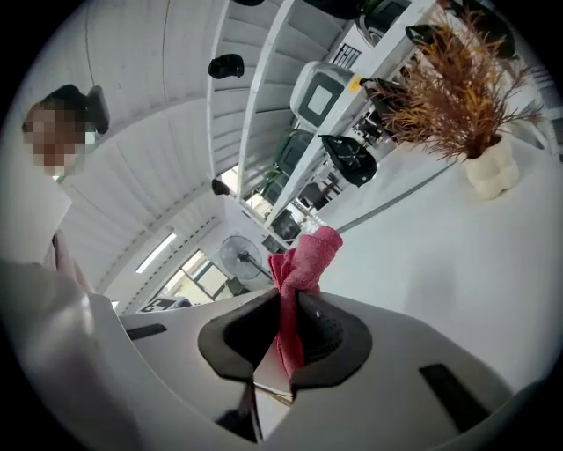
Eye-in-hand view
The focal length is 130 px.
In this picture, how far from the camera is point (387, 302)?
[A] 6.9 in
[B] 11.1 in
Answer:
A
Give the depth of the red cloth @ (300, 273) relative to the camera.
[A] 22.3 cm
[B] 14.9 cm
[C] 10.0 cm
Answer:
C
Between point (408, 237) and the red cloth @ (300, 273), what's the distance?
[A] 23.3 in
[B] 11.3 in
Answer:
B
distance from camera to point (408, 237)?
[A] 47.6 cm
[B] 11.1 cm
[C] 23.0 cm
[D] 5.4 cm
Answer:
C
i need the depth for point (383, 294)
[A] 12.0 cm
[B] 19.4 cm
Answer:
B
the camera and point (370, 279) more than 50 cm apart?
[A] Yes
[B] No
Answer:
B
